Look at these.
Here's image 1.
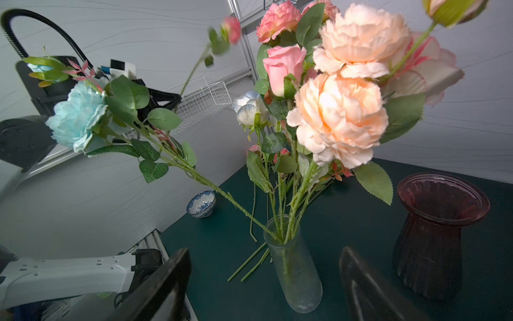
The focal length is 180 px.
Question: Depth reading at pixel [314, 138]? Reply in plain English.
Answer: That's 14.0 centimeters.

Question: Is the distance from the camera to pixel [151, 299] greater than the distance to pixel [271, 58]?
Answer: no

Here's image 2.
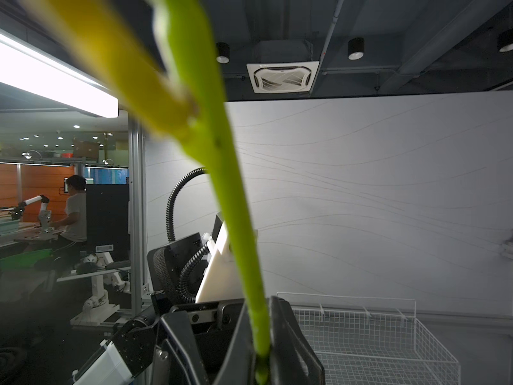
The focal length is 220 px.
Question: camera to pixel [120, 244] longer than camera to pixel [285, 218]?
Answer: yes

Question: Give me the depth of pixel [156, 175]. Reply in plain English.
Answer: Its depth is about 64.4 centimeters.

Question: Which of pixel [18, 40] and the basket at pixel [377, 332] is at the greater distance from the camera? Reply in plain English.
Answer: My answer is the basket at pixel [377, 332].

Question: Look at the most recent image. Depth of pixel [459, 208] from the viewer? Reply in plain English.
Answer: Its depth is about 57.8 centimeters.

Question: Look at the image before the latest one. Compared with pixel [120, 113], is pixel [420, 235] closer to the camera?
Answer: no

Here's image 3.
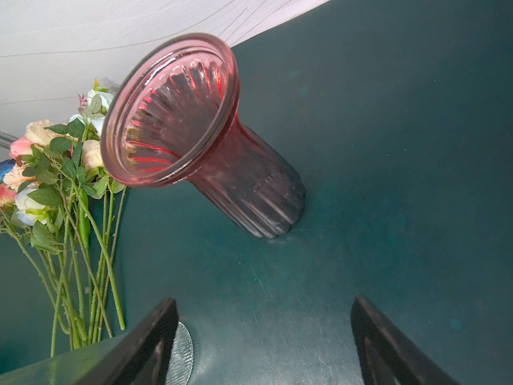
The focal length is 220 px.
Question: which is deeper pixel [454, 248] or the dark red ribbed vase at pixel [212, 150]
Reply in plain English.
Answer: pixel [454, 248]

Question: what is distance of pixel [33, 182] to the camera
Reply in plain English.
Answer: 47.9 centimeters, roughly.

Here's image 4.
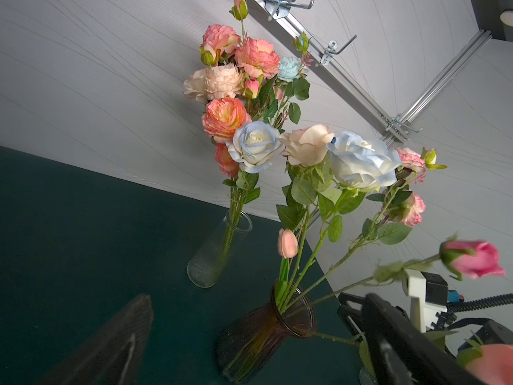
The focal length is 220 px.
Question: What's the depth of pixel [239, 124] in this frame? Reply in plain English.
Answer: 32.9 centimeters or so.

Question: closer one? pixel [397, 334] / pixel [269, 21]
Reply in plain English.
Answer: That's pixel [397, 334].

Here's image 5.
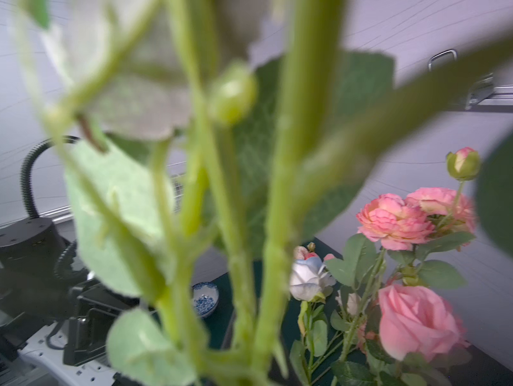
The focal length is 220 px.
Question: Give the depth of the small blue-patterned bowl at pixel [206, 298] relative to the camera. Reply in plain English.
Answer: It's roughly 74.6 centimeters from the lens.

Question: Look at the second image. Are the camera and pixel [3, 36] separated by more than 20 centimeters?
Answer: yes

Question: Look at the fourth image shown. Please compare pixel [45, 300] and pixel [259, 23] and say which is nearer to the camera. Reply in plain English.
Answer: Looks like pixel [45, 300].

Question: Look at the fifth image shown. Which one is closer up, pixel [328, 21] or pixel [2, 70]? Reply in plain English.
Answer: Pixel [328, 21] is closer.

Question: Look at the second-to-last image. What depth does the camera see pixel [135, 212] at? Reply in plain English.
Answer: That's 57.6 centimeters.

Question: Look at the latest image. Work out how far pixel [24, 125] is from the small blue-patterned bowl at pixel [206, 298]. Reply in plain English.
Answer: Around 66.6 centimeters.

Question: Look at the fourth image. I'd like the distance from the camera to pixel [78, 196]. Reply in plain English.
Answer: Looks like 51.6 centimeters.

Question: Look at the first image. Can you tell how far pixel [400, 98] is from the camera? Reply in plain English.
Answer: The camera is 15.2 centimeters from pixel [400, 98].

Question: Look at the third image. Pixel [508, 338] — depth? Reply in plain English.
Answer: Depth: 19.6 centimeters.

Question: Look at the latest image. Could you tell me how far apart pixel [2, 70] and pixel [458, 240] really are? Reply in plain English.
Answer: Looks like 83.2 centimeters.

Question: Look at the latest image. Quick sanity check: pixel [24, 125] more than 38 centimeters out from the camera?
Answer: yes

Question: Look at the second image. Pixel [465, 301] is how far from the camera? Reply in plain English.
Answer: About 57.7 centimeters from the camera.

